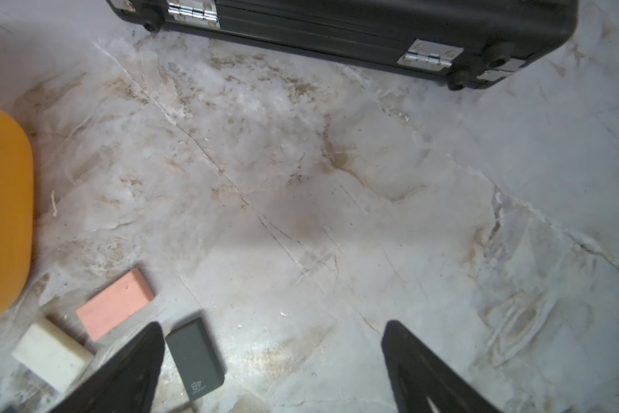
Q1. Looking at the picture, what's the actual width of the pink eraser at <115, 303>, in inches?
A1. Somewhere near 1.0 in.

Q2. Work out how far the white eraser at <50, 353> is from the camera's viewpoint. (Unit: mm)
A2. Somewhere near 161 mm.

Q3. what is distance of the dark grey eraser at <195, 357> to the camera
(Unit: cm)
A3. Maybe 16.5 cm.

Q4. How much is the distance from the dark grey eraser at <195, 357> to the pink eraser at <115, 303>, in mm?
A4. Around 65 mm, point to point.

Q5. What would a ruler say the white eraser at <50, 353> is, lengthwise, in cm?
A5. 4.5 cm end to end.

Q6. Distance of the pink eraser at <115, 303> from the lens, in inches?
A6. The depth is 6.5 in.

